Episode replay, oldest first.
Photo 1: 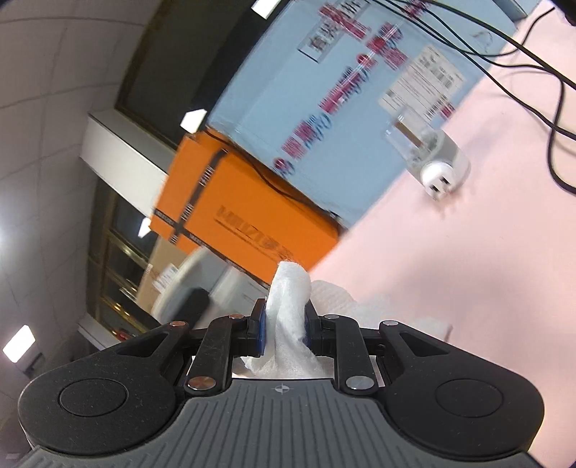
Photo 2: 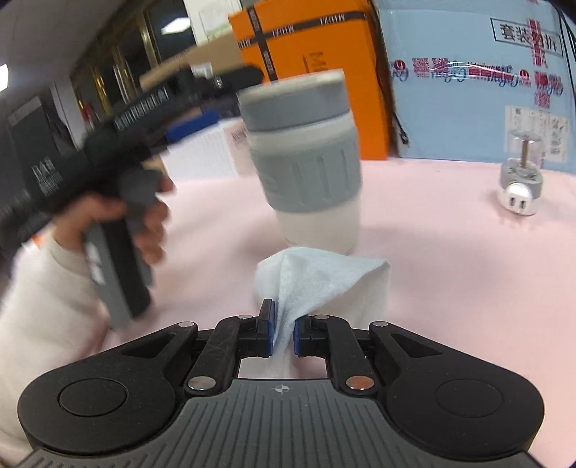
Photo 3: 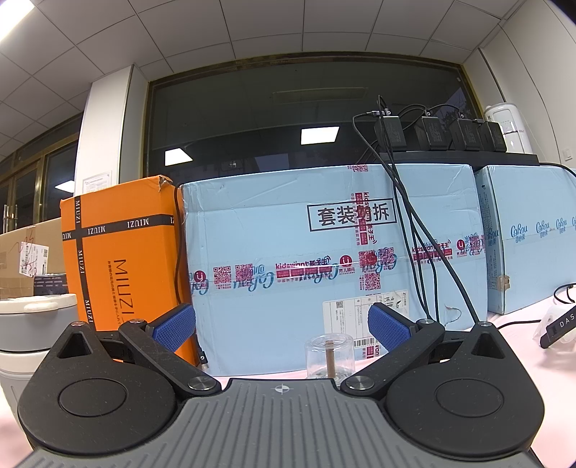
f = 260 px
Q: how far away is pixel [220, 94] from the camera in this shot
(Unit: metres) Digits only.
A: 2.244
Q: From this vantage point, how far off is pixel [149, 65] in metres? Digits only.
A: 1.856
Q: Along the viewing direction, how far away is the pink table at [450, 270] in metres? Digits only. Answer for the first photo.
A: 0.165
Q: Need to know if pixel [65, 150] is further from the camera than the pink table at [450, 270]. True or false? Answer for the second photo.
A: false
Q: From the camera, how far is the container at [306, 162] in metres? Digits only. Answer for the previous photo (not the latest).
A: 0.172
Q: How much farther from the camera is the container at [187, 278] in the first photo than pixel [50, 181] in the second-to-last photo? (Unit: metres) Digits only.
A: 0.075
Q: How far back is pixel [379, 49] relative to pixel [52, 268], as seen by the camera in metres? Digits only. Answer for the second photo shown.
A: 0.148
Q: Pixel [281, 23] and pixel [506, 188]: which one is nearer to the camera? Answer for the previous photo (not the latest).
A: pixel [506, 188]
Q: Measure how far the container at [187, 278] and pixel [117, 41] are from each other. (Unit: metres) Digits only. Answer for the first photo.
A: 2.444
